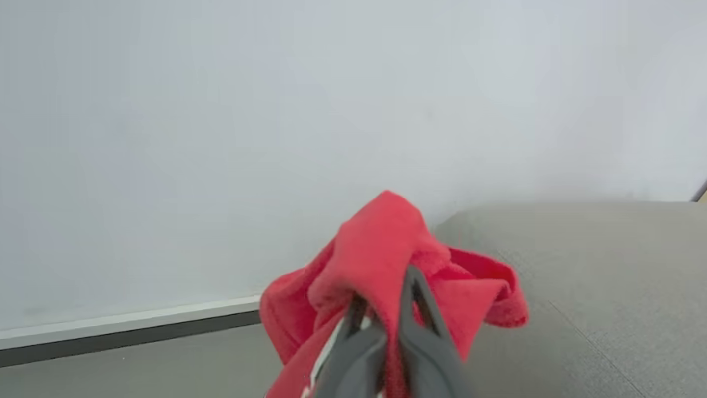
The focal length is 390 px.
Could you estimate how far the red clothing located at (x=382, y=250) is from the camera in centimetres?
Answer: 10.0
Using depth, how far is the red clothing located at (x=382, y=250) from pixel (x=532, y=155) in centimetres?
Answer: 83.4
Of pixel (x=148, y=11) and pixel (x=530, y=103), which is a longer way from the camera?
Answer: pixel (x=530, y=103)
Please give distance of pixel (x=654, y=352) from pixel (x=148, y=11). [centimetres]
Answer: 67.3
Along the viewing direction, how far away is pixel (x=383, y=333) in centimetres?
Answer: 8.0
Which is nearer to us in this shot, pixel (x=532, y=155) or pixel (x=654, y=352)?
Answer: pixel (x=654, y=352)
